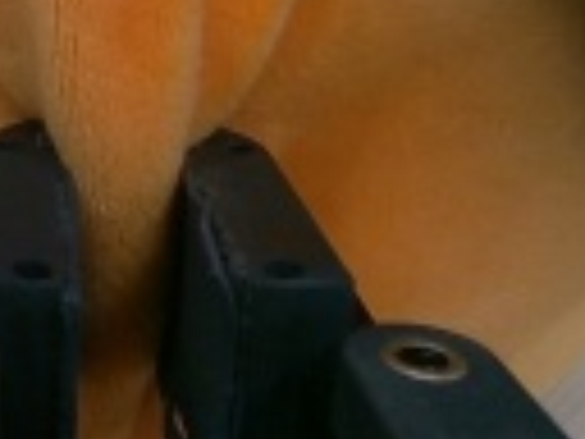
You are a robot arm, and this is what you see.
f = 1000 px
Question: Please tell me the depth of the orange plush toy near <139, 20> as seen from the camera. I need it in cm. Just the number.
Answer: 9.0

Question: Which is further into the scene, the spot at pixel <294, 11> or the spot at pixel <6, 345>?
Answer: spot at pixel <294, 11>

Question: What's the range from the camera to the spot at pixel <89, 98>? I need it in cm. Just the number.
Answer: 9.1

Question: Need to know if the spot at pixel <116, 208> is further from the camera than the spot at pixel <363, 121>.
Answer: No.

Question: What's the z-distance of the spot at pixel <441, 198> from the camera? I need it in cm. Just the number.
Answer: 12.0

